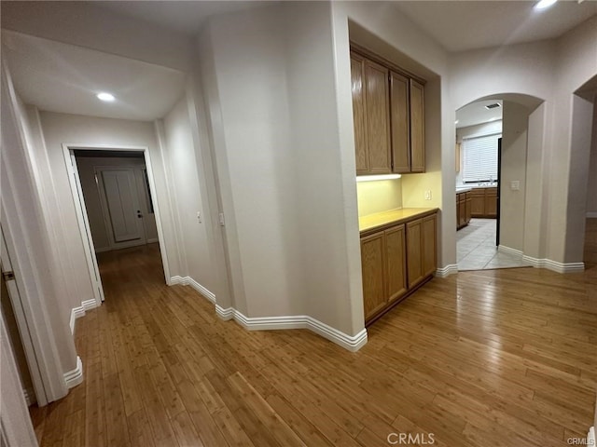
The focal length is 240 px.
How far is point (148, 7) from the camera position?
5.98ft

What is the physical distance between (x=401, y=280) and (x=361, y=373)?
1.19 meters

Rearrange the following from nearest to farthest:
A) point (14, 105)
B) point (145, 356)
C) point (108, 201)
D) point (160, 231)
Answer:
point (14, 105)
point (145, 356)
point (160, 231)
point (108, 201)

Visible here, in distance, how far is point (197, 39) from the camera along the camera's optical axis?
7.32ft

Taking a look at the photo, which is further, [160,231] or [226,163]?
[160,231]

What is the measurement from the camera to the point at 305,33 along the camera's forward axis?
183 centimetres

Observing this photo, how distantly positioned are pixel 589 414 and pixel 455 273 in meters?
2.15

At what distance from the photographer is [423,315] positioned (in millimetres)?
2389

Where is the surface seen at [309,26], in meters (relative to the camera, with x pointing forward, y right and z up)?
(1.80, 0.08, 1.48)

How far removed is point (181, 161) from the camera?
127 inches

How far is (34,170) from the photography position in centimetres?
244

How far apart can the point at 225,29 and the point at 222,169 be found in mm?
1152

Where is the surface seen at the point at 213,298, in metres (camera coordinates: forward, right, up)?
(3.09, -1.10, -0.97)

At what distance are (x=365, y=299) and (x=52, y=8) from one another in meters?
3.19

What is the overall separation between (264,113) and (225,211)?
38.3 inches

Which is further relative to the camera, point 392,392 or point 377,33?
point 377,33

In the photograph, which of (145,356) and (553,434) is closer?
(553,434)

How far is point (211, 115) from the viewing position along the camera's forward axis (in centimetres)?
224

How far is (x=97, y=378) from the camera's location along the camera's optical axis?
6.31 ft

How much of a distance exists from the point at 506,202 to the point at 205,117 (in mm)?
4564

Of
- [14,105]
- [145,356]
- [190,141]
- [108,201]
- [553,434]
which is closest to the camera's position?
[553,434]

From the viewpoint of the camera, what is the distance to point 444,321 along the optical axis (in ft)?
7.39

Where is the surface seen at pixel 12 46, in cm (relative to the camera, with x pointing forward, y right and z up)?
(167, -200, 124)
